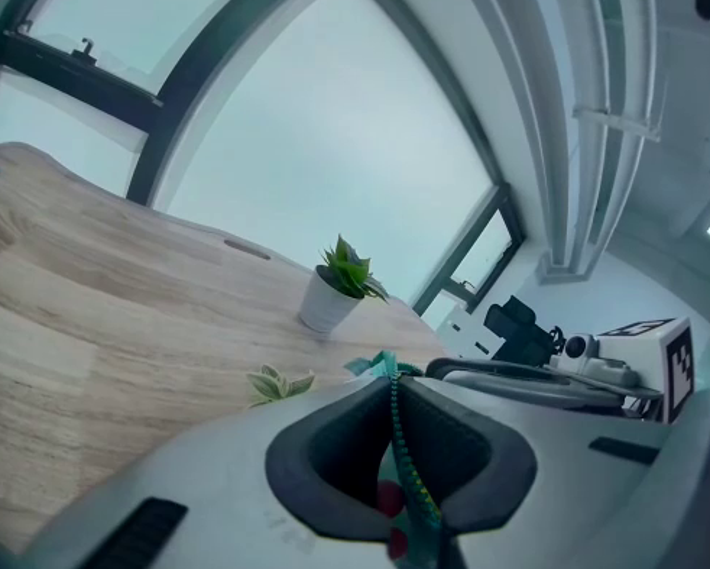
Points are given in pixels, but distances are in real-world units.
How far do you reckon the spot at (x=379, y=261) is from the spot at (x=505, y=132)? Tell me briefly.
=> It's about 1007 mm.
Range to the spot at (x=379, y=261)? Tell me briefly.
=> About 1255 mm from the camera.
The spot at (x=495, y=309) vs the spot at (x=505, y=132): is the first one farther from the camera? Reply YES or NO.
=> YES
